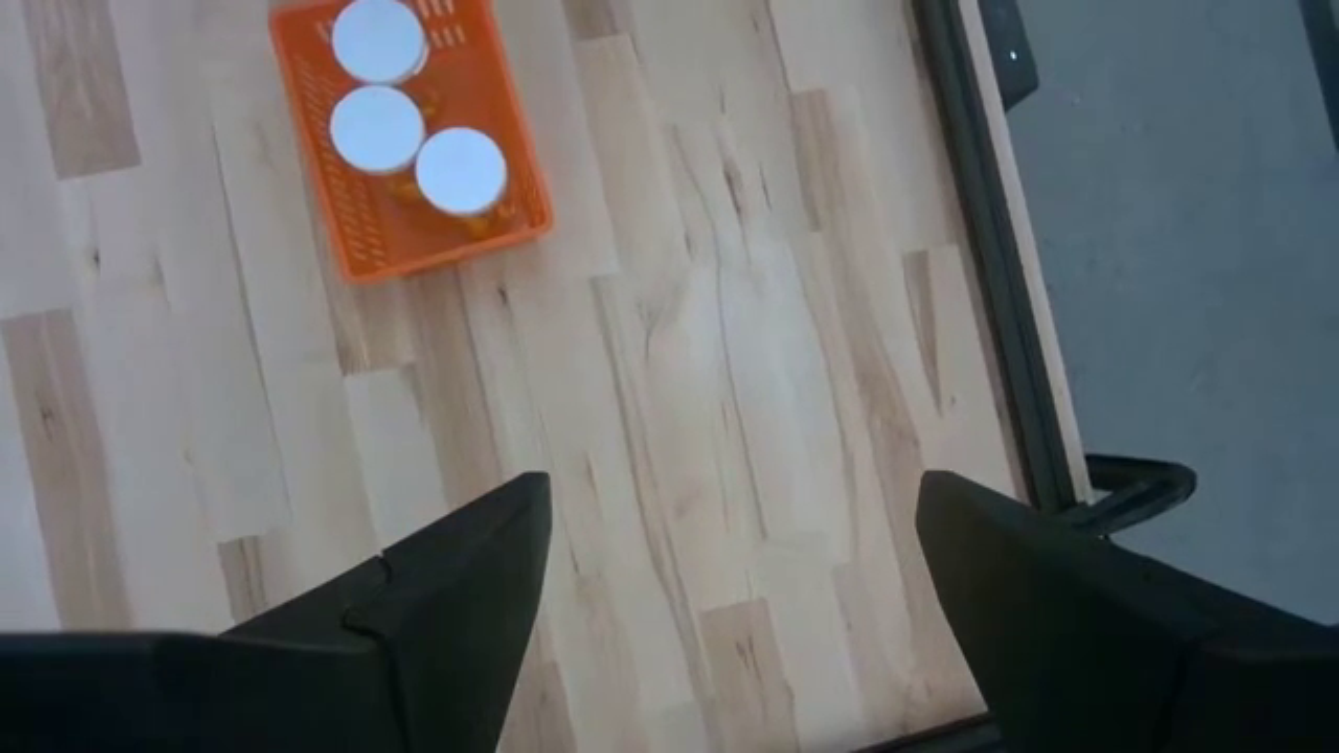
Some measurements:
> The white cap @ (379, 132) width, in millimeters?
45 millimeters
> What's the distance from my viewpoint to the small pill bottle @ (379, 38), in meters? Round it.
0.34 meters
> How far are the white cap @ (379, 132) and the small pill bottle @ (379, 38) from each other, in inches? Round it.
2 inches
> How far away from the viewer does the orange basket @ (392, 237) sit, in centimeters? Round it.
40 centimeters
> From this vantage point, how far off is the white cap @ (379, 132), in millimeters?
341 millimeters
